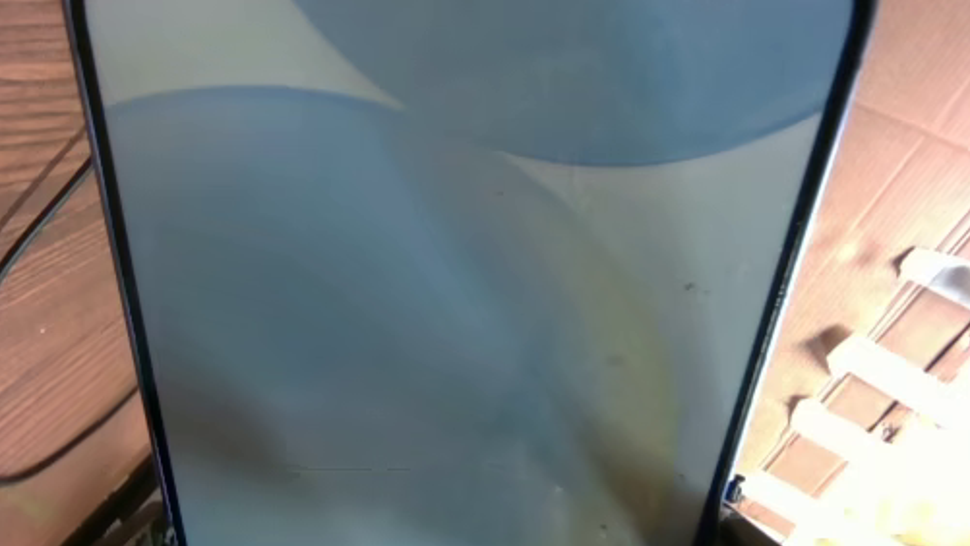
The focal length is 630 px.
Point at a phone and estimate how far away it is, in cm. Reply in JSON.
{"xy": [463, 169], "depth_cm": 6.6}
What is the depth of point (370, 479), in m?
0.084
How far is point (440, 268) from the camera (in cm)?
7.1
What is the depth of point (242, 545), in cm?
8.9
